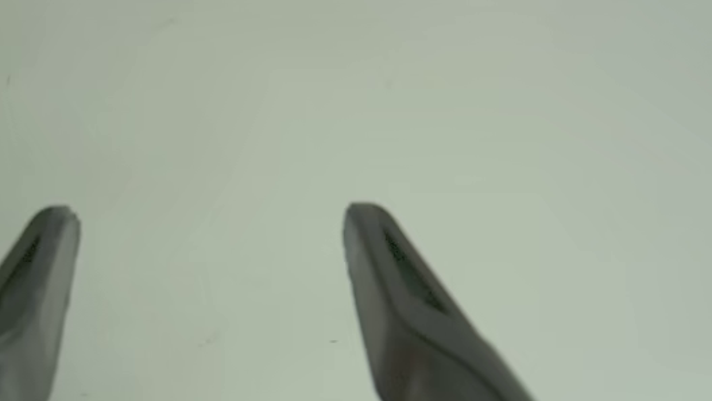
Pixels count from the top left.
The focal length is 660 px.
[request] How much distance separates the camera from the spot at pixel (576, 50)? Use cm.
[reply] 71.7 centimetres
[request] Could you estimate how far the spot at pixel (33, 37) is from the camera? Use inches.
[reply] 25.1 inches
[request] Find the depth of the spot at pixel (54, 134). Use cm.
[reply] 69.5 centimetres
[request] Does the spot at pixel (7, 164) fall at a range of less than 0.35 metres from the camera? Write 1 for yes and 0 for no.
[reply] 0
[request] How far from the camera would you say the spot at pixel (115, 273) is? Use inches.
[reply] 31.4 inches
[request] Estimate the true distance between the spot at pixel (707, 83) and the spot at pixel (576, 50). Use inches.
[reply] 5.5 inches
